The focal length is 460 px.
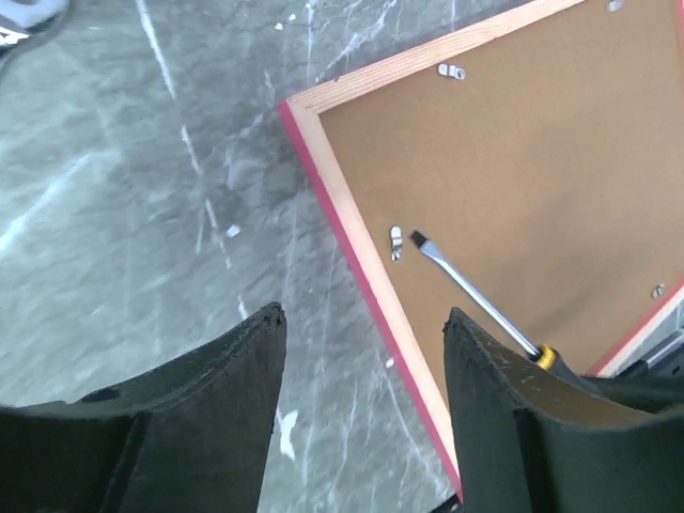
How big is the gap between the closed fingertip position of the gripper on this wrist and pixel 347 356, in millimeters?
169

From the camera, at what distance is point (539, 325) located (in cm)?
38.8

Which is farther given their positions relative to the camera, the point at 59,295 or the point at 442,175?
the point at 442,175

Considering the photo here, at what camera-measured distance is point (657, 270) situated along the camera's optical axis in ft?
1.50

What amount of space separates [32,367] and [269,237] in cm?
13.3

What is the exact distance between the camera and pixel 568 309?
40.4 centimetres

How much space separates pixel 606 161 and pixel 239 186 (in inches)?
13.35

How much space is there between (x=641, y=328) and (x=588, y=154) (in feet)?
0.61

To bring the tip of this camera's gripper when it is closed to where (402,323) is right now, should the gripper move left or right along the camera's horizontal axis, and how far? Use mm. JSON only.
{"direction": "right", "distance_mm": 33}

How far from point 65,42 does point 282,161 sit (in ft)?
0.38

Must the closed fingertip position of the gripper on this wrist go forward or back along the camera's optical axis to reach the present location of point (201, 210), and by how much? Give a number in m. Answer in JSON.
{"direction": "forward", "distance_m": 0.114}

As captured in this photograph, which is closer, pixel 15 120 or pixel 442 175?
pixel 15 120

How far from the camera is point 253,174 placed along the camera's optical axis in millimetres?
274

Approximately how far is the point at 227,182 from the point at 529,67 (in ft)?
0.84

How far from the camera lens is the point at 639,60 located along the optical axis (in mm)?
415

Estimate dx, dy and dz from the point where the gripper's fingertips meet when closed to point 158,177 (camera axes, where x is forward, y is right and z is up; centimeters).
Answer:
(10.4, -10.4, 6.0)

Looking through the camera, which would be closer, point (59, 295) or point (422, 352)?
point (59, 295)

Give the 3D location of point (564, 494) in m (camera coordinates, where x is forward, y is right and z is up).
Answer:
(0.054, 0.028, -0.029)

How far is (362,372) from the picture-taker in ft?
1.04

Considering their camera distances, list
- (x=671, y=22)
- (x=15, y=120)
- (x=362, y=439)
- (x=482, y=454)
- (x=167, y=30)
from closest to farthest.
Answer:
1. (x=482, y=454)
2. (x=15, y=120)
3. (x=167, y=30)
4. (x=362, y=439)
5. (x=671, y=22)

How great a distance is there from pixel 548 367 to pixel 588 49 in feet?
0.97

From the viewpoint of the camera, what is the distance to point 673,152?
1.488ft

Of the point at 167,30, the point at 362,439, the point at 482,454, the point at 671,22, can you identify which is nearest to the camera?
the point at 482,454

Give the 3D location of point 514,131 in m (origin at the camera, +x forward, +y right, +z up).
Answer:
(0.357, 0.138, 0.099)

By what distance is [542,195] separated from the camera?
0.38 metres

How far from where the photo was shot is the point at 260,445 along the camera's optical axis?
0.395 feet

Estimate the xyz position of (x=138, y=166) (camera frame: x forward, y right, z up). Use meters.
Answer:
(0.248, -0.104, 0.047)
